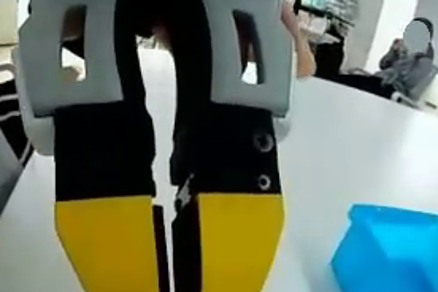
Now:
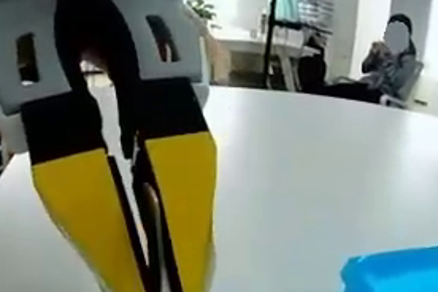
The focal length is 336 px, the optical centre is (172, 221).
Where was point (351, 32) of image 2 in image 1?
[372, 26]
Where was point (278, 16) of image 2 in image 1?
[304, 2]
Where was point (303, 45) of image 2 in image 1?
[325, 32]
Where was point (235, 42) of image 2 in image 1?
hidden
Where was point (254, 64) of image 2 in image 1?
hidden
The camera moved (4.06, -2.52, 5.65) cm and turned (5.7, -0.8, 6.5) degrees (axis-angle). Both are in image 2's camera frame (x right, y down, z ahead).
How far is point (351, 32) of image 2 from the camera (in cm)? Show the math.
In image 1: (372, 26)
Lens distortion: too large to triangulate
Estimated depth ≈ 329.6 cm
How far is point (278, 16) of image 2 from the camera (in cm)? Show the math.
In image 1: (304, 2)
Lens distortion: too large to triangulate
Estimated depth ≈ 152.4 cm
